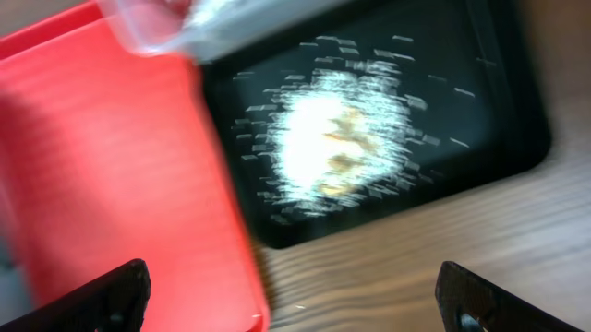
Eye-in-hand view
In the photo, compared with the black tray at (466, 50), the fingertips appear lower.
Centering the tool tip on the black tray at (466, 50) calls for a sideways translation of 0.153 metres to the right.
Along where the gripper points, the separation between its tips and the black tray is 0.212 metres.
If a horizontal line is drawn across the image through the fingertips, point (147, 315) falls below it.
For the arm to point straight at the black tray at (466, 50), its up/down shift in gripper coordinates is 0.055 metres up.
